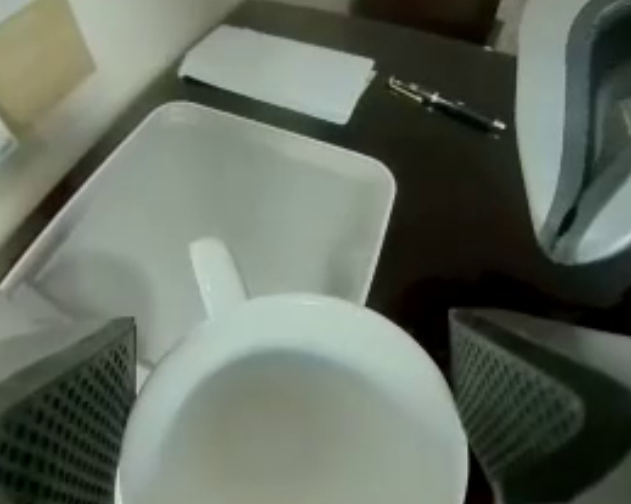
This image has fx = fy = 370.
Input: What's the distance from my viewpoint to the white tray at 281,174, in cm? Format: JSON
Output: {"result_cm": 29.8}
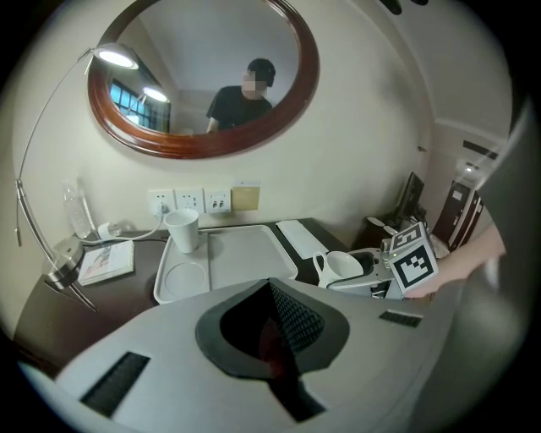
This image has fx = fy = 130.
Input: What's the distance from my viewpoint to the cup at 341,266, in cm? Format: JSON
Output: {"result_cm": 25.6}
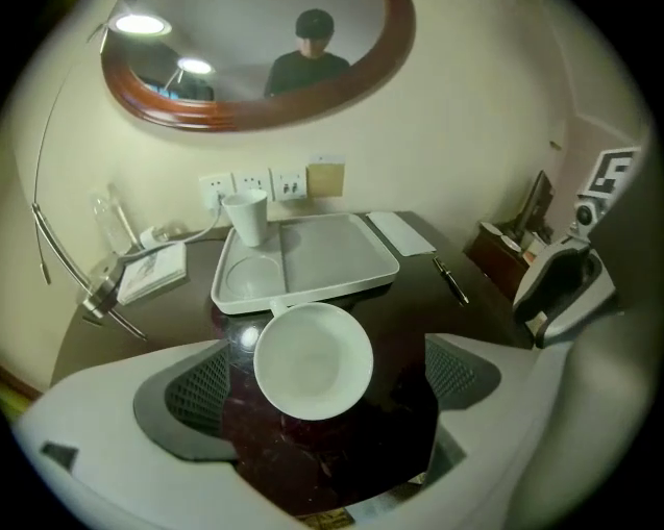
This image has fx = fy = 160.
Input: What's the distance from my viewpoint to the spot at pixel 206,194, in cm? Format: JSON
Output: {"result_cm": 32.0}
